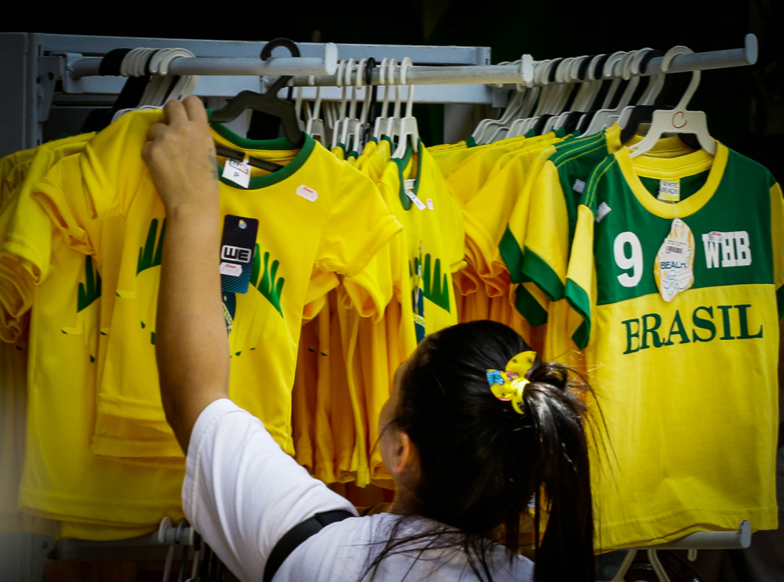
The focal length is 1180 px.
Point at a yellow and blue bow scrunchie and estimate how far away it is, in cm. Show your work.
Pixel: (513, 380)
Opposite edges: (502, 399), (527, 351)
Size in the image = √((527 − 502)² + (399 − 351)²) = 54 px
True size ≈ 5.0 cm
Depth = focal length × true size ÷ size in the image = 1180 × 5.0 ÷ 54 = 109.3 cm
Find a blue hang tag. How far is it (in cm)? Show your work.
Pixel: (237, 253)
Opposite edges: (233, 292), (240, 217)
Size in the image = √((240 − 233)² + (292 − 217)²) = 75 px
True size ≈ 8.8 cm
Depth = focal length × true size ÷ size in the image = 1180 × 8.8 ÷ 75 = 138.5 cm
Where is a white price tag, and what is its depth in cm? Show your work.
Pixel: (675, 261)
Opposite edges: (668, 301), (682, 220)
Size in the image = √((682 − 668)² + (301 − 220)²) = 82 px
True size ≈ 10.8 cm
Depth = focal length × true size ÷ size in the image = 1180 × 10.8 ÷ 82 = 155.4 cm
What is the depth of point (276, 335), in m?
1.39
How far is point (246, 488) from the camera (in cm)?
110.0
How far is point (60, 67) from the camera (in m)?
1.57
